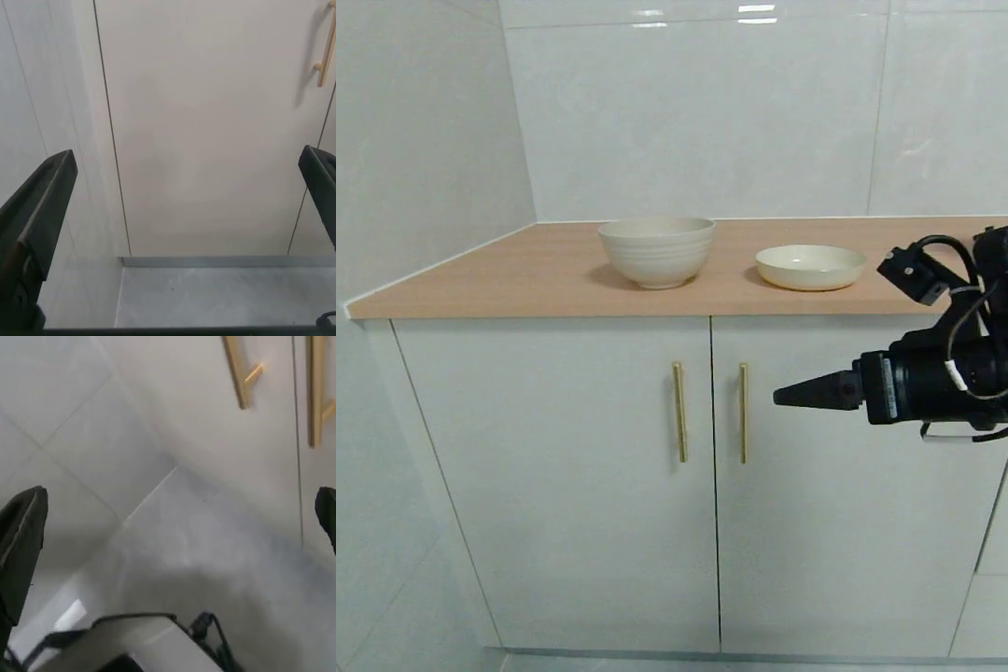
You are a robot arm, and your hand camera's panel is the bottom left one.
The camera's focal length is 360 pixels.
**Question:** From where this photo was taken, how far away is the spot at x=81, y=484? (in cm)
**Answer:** About 87.7 cm.

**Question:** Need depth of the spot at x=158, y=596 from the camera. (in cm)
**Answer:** About 93.3 cm.

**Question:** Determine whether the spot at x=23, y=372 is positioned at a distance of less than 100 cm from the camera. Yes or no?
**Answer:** Yes.

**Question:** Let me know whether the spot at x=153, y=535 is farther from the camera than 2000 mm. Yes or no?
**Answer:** No.

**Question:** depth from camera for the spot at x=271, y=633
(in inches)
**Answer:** About 31.3 in.

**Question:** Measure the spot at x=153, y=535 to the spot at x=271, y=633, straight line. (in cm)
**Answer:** About 39.4 cm.

